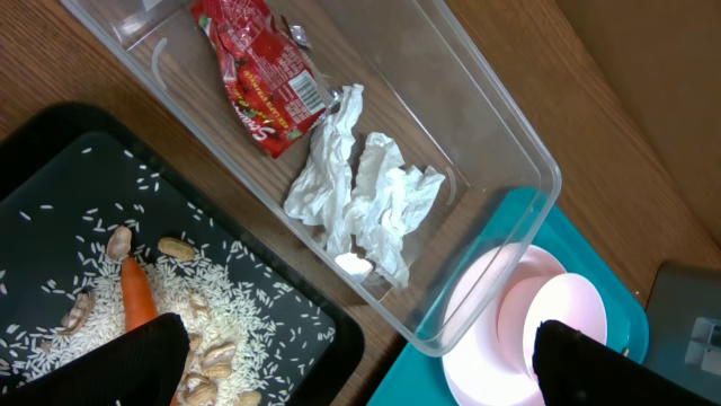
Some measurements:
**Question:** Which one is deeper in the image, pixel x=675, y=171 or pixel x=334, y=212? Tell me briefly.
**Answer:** The farther one is pixel x=675, y=171.

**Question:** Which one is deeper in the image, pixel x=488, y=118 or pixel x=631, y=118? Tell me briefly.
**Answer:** The farther one is pixel x=631, y=118.

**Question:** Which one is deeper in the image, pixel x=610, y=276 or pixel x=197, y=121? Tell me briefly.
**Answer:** The farther one is pixel x=610, y=276.

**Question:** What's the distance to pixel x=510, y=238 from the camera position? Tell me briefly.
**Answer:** It's roughly 30.3 cm from the lens.

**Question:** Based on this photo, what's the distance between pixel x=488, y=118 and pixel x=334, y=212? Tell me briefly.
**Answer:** It's about 14.9 cm.

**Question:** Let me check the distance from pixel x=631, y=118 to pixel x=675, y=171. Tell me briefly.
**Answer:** About 10.5 cm, straight-line.

